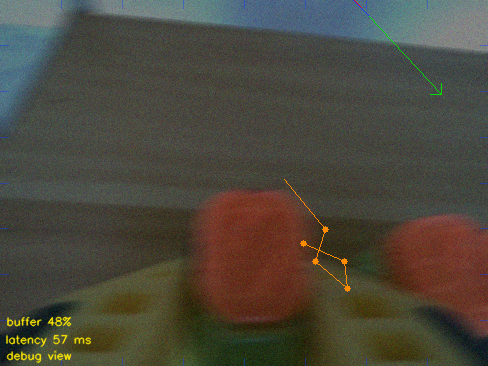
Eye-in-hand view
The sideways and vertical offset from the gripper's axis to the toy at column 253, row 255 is 0 in to the right and 1 in up.
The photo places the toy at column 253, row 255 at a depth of 3 in.
